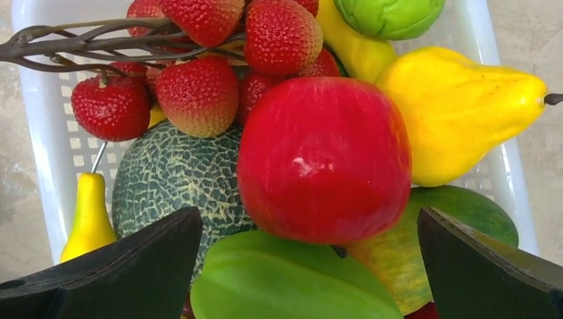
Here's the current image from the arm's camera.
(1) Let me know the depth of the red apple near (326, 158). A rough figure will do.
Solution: 145 millimetres.
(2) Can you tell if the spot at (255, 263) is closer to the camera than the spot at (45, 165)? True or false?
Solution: True.
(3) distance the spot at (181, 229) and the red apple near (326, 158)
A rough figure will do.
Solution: 56 millimetres.
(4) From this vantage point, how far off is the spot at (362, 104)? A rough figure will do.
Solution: 150 millimetres.
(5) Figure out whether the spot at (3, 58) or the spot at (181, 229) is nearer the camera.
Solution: The spot at (181, 229).
